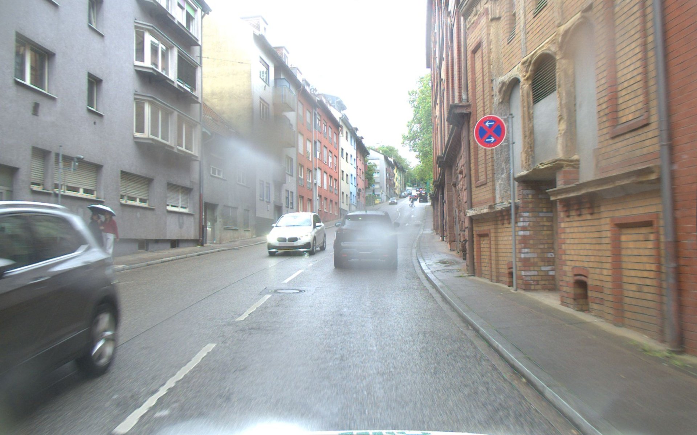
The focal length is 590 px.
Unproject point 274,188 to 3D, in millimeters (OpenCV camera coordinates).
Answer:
(-5942, -1821, 43530)

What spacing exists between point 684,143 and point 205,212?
2614cm

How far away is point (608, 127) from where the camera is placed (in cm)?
749

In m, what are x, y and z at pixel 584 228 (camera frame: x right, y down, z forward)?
(3.24, 0.20, 8.24)

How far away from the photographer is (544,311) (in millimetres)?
8556

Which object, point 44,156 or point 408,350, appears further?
point 44,156

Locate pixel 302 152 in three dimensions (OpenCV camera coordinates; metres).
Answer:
(-4.74, -5.40, 54.01)

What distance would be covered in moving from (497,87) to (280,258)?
451 inches

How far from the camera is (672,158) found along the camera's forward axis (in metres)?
6.04

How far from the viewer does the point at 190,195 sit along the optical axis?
2879 centimetres

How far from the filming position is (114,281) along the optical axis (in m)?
5.69

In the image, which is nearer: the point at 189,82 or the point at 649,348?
the point at 649,348

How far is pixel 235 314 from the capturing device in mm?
9082

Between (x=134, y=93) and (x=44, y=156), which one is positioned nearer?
(x=44, y=156)

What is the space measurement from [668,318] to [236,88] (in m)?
36.0

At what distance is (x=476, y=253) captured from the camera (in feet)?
44.1

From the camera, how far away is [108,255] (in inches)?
228

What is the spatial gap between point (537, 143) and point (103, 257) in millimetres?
7693

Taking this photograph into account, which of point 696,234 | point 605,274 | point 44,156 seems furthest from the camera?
point 44,156

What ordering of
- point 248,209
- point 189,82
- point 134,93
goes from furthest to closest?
point 248,209 → point 189,82 → point 134,93

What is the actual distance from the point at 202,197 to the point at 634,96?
2506 cm

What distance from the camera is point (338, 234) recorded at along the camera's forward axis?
52.0 feet

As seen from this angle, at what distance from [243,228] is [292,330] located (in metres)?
28.9
